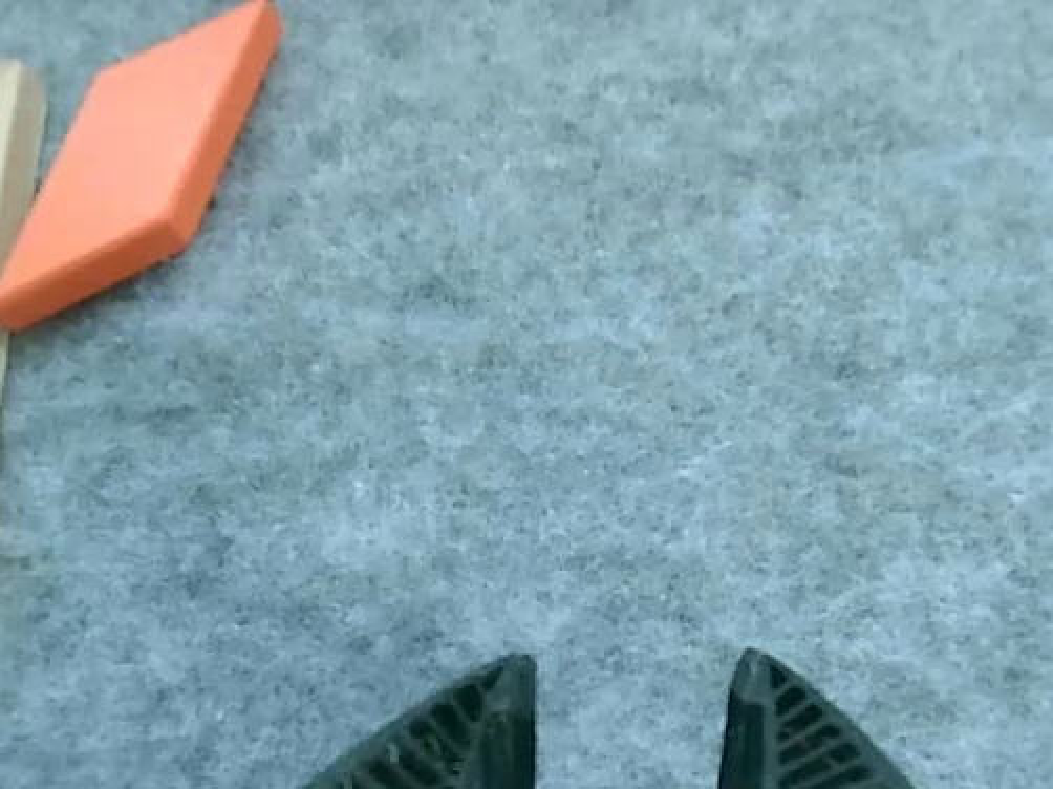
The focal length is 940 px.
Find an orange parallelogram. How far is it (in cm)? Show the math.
Position in the image: (135, 156)
Endpoints: (68, 133), (209, 201)
Span in pixels = √((209 − 68)² + (201 − 133)²) = 157 px
True span ≈ 2.8 cm
Depth = focal length × true span / span in pixels = 940 × 2.8 / 157 = 16.8 cm
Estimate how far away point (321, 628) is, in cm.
15.0
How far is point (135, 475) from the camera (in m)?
0.16
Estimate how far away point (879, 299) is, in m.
0.16
